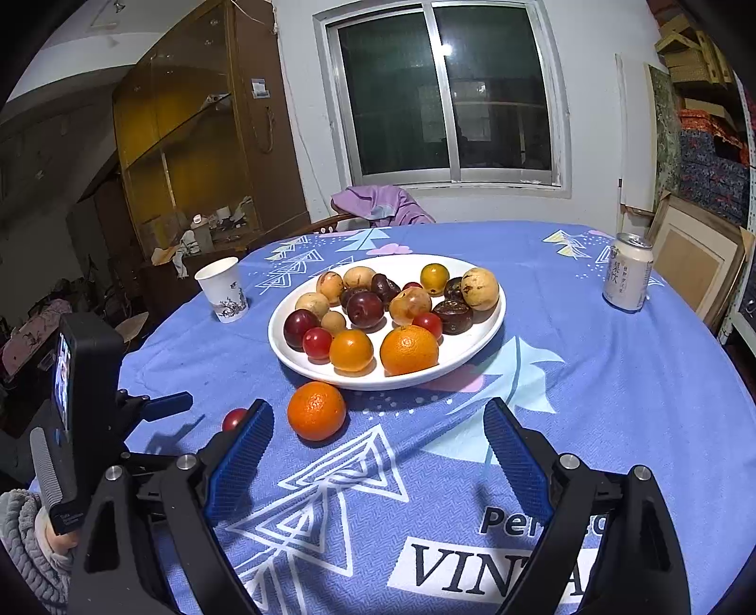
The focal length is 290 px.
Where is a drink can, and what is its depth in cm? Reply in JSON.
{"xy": [627, 272], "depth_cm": 25.2}
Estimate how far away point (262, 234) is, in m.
1.16
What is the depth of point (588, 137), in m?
0.88
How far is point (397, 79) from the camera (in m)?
1.11
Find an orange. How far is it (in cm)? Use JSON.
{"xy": [316, 410], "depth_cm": 19.4}
